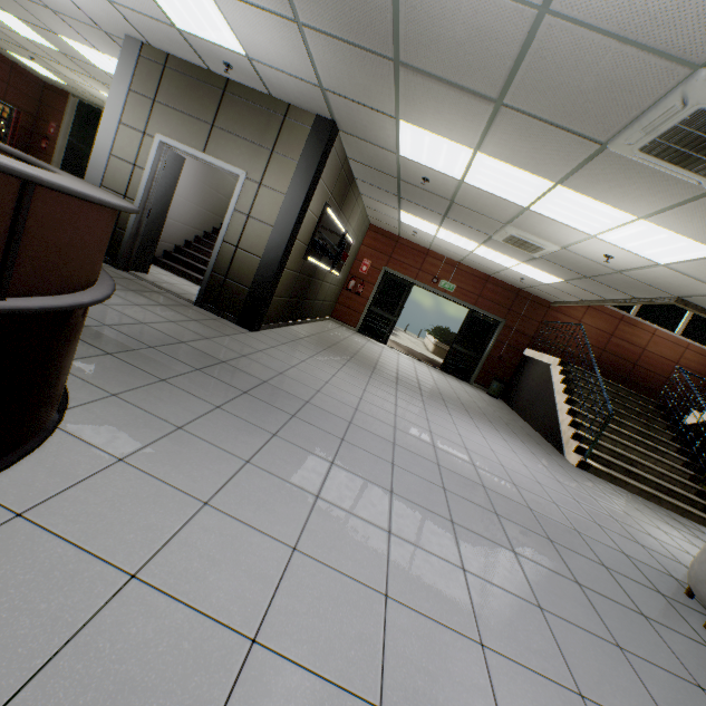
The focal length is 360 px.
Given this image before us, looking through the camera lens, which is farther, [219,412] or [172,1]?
[172,1]

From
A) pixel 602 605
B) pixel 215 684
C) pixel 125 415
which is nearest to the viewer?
pixel 215 684

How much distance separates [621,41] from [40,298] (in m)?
3.40

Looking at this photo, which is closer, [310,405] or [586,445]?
[310,405]

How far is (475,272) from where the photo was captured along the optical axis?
36.0ft

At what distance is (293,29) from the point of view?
3.46m

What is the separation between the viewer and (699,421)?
8.24 metres

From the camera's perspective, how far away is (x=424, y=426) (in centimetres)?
475

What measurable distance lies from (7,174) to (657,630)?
4179 millimetres

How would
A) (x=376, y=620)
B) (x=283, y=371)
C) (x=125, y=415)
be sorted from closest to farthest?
(x=376, y=620), (x=125, y=415), (x=283, y=371)

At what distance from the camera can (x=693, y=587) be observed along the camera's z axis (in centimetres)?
298

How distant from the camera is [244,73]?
4824mm

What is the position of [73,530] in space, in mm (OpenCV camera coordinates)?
(-1084, 687, 1379)

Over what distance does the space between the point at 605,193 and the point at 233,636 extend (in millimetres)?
4899

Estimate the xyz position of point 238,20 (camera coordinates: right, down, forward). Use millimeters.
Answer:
(-1195, -3455, 3715)

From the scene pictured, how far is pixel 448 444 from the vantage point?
176 inches

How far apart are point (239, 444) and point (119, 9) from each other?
5954 millimetres

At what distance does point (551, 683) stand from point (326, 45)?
16.5 feet

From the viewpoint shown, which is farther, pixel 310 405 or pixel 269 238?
pixel 269 238

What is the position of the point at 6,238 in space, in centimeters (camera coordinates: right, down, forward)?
(-109, -36, 112)

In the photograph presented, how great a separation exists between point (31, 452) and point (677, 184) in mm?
5048

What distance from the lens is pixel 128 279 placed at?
17.9 ft

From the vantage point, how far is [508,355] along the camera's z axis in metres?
11.1
